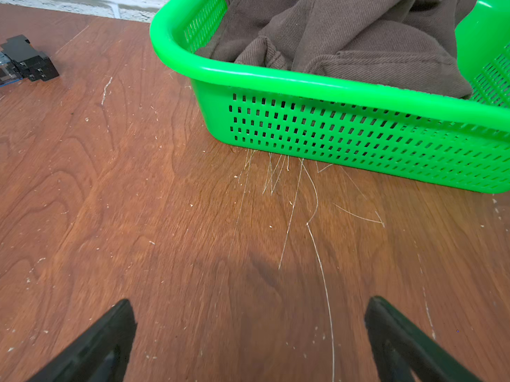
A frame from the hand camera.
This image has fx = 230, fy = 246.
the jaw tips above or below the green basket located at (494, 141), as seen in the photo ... below
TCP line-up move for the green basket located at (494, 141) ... right: 169 mm, up: 36 mm
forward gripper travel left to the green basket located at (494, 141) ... 99 mm
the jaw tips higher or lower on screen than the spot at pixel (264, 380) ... higher
